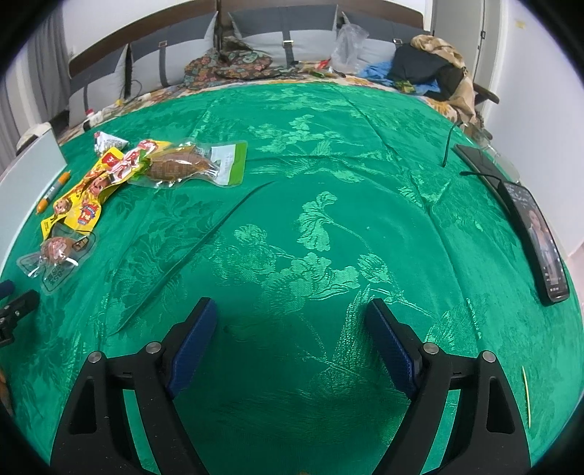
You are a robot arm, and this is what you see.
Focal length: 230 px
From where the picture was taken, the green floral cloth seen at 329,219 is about 15.9 centimetres away.
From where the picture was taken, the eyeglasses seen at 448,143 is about 26.1 centimetres away.
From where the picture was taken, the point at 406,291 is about 12.4 centimetres away.
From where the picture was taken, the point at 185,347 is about 7.1 centimetres away.
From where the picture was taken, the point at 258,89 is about 39.3 centimetres away.
